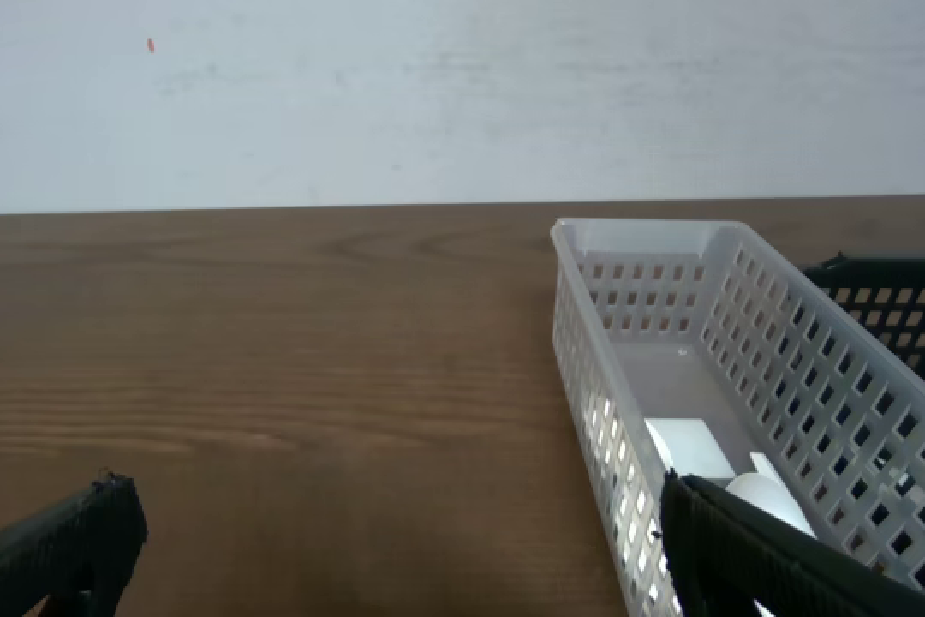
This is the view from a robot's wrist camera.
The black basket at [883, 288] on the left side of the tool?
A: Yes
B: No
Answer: B
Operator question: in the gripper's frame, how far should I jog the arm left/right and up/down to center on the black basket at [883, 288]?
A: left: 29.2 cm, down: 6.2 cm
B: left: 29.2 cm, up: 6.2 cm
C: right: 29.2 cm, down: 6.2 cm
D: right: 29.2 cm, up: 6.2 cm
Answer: C
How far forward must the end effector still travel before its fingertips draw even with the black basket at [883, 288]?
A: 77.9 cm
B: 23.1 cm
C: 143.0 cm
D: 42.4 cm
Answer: B
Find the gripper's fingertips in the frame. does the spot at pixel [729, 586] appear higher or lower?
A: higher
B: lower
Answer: B
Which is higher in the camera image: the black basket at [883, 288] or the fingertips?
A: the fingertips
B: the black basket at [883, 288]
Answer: B
